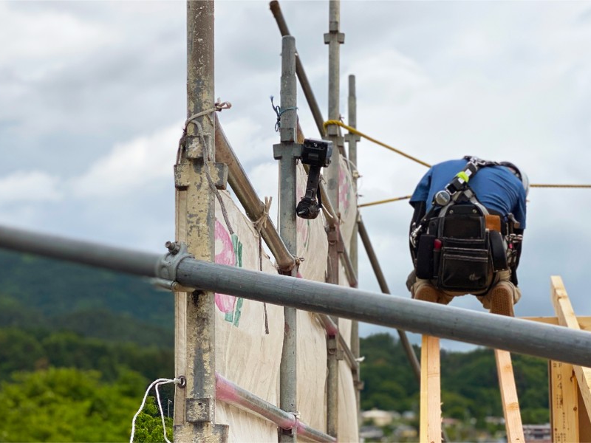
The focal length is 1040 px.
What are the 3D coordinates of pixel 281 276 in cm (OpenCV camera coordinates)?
(-4, 16, 308)

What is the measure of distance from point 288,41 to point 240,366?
89.5 inches

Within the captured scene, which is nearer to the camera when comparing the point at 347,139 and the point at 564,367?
the point at 564,367

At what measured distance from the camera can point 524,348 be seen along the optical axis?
2.73 metres

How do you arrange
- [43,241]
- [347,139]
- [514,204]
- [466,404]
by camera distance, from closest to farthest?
1. [43,241]
2. [514,204]
3. [347,139]
4. [466,404]

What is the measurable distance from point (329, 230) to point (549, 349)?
5052 millimetres

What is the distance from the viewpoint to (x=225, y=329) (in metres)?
4.34

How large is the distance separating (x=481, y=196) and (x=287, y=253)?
2.15 m

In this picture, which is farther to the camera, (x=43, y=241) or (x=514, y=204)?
(x=514, y=204)

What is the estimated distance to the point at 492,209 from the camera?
7.31m

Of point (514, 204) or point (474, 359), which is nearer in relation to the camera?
point (514, 204)

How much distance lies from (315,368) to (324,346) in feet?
1.65

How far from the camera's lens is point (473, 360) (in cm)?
5392

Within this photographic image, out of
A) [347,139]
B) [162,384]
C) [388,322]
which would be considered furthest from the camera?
[347,139]

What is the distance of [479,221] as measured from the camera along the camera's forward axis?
6.96 metres

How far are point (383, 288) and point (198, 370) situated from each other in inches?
302

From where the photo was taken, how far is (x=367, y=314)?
2.89 metres

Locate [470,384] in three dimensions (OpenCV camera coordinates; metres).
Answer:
(11.06, 10.28, 65.18)

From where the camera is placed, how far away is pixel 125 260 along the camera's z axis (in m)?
2.41

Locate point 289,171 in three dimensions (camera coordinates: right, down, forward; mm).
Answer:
(-35, -278, 5819)

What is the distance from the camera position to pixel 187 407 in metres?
4.08

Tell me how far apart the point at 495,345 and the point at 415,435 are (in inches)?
3069

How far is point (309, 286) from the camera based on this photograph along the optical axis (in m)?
2.99
